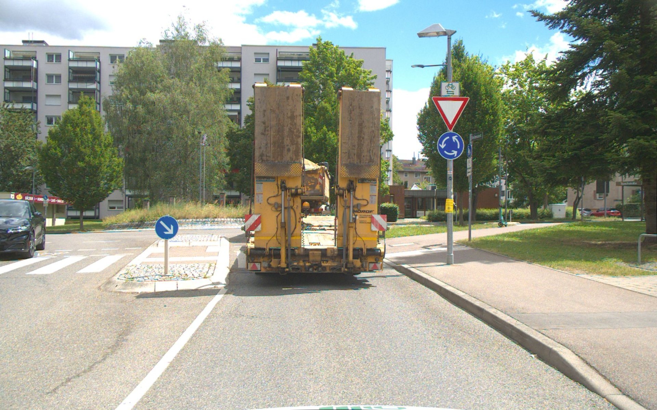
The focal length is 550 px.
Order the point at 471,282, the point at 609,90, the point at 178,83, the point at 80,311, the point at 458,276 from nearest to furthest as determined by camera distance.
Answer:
the point at 80,311 → the point at 471,282 → the point at 458,276 → the point at 609,90 → the point at 178,83

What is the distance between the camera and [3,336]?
6415 mm

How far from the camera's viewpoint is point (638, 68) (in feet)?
54.6

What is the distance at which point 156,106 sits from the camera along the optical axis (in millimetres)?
52739

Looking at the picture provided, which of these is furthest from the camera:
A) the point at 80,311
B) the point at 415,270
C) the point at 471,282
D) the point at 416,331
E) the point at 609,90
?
the point at 609,90

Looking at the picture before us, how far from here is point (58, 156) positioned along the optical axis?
43.4 m

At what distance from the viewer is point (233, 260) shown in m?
14.2

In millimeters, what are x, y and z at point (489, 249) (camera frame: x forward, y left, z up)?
(15095, -4261, -1247)

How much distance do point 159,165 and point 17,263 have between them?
4034 cm

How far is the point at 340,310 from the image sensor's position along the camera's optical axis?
26.3 ft

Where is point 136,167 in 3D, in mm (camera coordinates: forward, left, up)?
(55247, 19716, 3275)

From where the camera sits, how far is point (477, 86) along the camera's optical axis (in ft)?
99.3

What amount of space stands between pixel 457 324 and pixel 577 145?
1176 cm

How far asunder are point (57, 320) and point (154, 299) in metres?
1.73

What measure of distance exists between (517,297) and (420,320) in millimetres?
1808

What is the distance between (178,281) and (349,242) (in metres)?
3.08

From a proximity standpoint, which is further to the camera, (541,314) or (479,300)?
(479,300)

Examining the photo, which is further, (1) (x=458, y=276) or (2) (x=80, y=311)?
(1) (x=458, y=276)

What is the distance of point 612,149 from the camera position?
713 inches

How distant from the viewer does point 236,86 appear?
7470 centimetres

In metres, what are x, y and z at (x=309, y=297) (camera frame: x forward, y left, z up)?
(8.93, 0.39, -1.48)

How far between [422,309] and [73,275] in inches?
303

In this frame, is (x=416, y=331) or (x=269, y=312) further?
(x=269, y=312)
